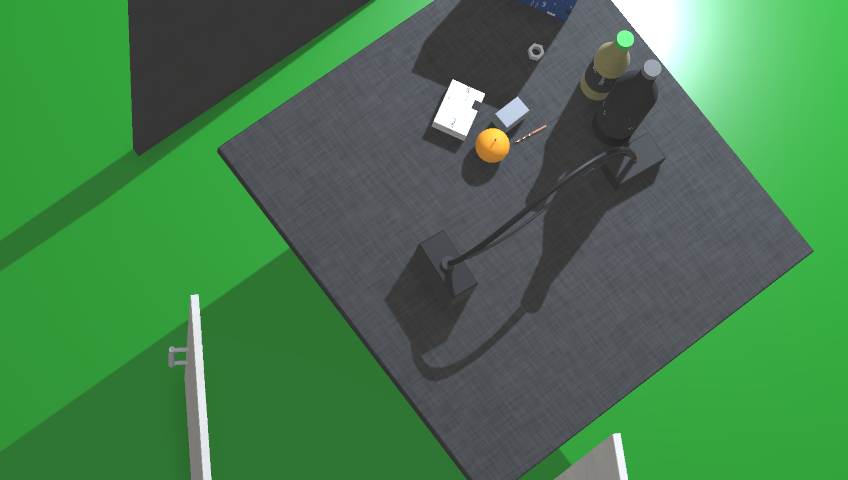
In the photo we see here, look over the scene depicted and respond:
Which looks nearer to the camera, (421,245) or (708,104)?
(421,245)

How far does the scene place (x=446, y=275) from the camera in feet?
11.11

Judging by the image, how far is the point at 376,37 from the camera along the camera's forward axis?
13.875 ft

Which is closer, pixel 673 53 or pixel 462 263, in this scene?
pixel 462 263

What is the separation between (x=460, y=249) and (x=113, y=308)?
87.1 centimetres

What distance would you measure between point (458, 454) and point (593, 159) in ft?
1.80

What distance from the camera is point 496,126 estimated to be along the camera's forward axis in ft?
11.64

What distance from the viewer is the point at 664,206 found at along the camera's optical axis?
11.651ft

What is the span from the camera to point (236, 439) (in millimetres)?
3965

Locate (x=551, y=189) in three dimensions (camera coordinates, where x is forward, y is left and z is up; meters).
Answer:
(3.295, -0.211, 0.083)

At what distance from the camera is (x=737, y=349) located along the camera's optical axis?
4.15 metres

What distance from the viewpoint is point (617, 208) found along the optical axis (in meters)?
3.54

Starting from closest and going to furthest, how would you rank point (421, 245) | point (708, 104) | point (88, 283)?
point (421, 245), point (88, 283), point (708, 104)

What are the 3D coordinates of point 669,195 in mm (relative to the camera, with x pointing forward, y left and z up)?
(3558, -438, 79)

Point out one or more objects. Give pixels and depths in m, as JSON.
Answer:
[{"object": "block", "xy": [510, 115], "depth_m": 3.516}, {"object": "bottle", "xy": [627, 104], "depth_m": 3.383}]

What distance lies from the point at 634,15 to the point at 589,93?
799mm

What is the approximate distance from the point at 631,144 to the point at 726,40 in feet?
2.93

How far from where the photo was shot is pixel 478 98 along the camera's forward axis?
3531 mm
